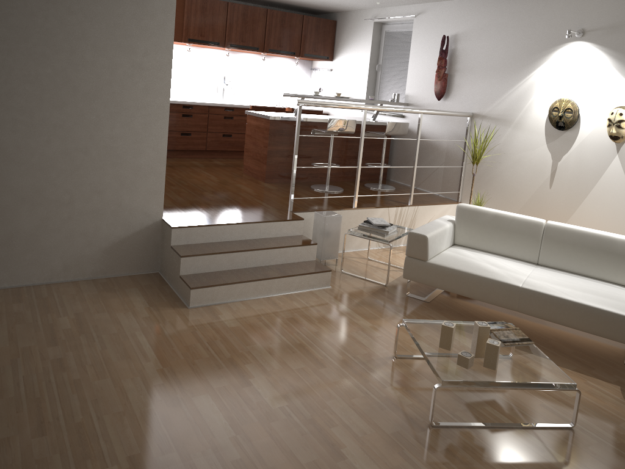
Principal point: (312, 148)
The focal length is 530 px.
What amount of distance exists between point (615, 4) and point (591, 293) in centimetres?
263

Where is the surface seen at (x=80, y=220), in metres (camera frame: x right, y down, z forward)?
(-1.75, 0.54, 4.03)

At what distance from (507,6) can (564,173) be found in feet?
6.19

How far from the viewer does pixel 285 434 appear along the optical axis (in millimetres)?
2535

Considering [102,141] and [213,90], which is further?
[213,90]

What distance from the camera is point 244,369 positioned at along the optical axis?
307 centimetres

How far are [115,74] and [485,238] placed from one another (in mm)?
3250

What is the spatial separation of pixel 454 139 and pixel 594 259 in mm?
2510

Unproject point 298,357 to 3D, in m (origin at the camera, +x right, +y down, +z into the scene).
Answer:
(-0.08, 1.27, 3.26)

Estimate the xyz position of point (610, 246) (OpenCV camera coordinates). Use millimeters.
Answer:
(2244, 735, 4031)

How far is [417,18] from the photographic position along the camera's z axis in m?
6.90

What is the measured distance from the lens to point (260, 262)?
4.34 m

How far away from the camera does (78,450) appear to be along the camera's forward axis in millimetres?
2299

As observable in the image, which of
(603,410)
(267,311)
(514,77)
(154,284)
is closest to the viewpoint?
(603,410)

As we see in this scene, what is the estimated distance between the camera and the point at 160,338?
3.33 m

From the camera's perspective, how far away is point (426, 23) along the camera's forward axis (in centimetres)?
677

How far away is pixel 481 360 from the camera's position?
2917 mm

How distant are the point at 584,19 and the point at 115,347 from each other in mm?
4784

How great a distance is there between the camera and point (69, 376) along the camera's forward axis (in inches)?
112

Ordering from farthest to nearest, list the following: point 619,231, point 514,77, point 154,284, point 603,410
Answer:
point 514,77, point 619,231, point 154,284, point 603,410

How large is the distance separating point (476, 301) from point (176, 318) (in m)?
2.42

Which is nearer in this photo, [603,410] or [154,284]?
[603,410]
